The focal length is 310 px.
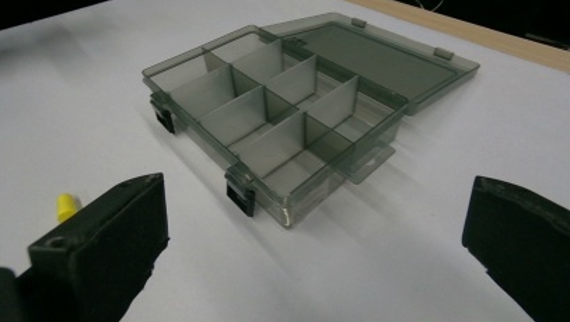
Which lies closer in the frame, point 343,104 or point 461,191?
point 461,191

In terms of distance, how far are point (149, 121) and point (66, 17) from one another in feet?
1.175

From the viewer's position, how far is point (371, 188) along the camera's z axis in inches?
8.90

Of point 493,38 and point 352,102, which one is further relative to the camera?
point 493,38

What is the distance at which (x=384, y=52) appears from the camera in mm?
344

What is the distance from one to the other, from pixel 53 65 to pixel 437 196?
463mm

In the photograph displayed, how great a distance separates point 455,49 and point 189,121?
306 mm

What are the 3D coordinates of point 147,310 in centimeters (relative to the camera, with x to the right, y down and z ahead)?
(-8.1, 8.8, 17.8)

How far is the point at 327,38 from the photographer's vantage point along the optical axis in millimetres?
374

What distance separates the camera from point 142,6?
0.504m

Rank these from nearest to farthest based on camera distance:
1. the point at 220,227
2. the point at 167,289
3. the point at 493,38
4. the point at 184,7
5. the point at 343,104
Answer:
the point at 167,289 → the point at 220,227 → the point at 343,104 → the point at 493,38 → the point at 184,7

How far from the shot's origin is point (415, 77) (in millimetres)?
308

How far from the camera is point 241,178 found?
0.648 ft

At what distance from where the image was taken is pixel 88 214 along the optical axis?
0.065m

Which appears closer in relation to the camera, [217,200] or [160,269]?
[160,269]

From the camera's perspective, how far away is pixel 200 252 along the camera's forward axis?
200 millimetres

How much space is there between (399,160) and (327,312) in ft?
0.432

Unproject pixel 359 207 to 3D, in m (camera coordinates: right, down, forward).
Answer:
(0.052, 0.033, 0.216)

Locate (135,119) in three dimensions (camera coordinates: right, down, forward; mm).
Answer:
(-148, -41, 298)

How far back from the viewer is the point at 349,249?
195 mm

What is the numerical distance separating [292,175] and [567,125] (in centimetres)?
23.2

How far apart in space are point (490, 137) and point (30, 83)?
1.617 feet

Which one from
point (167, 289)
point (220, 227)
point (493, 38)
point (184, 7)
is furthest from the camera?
point (184, 7)
